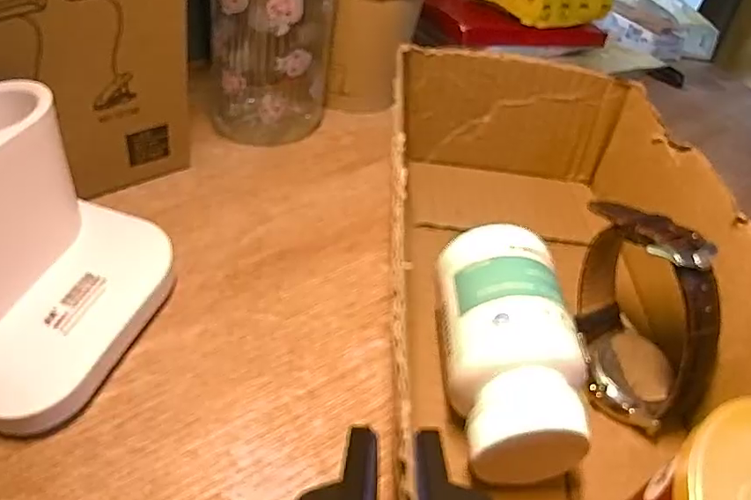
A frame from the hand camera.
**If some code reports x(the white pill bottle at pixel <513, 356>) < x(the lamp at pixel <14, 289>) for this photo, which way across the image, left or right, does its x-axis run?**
left

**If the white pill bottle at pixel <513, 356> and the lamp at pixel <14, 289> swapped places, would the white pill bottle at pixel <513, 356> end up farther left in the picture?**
yes

